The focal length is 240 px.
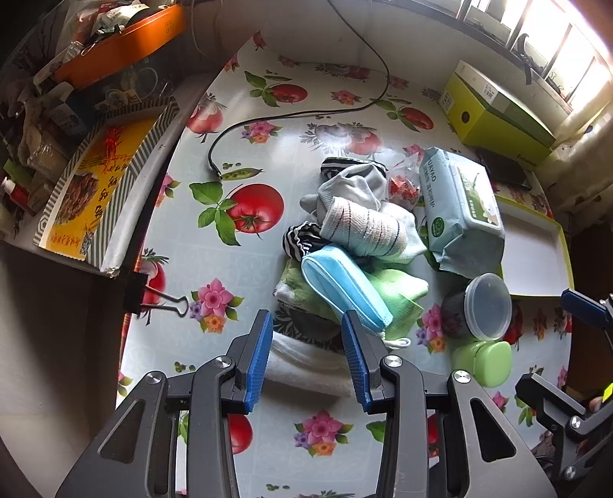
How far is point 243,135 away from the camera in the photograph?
1.011 feet

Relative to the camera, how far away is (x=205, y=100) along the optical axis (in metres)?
0.279

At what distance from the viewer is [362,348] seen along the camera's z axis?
3.41 inches

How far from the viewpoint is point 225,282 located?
239 mm

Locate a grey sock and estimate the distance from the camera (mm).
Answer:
(345, 188), 222 mm

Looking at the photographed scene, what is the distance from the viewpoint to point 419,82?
39.2 cm

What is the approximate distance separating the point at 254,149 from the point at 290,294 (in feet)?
0.699

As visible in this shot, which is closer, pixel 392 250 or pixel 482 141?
pixel 392 250

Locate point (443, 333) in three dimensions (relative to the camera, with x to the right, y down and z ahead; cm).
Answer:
(15.9, 8.8, 22.8)

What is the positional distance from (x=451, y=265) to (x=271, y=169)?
24.8 cm

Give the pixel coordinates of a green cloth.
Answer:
(399, 295)

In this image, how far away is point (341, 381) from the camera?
0.620ft

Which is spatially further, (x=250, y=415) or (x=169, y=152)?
(x=169, y=152)

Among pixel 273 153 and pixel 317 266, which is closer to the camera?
pixel 317 266

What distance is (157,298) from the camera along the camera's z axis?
228mm

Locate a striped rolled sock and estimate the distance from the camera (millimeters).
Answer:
(364,230), 193 millimeters

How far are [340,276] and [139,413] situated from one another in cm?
15.6

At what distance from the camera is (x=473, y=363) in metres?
0.177

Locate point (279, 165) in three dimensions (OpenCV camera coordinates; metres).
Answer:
(-0.034, -0.120, 0.291)

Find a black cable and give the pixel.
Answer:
[315, 112]

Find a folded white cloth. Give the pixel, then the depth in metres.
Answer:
[307,364], 0.194 metres

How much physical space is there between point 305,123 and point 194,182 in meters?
0.188

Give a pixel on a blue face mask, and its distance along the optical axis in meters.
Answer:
(345, 287), 0.175 meters
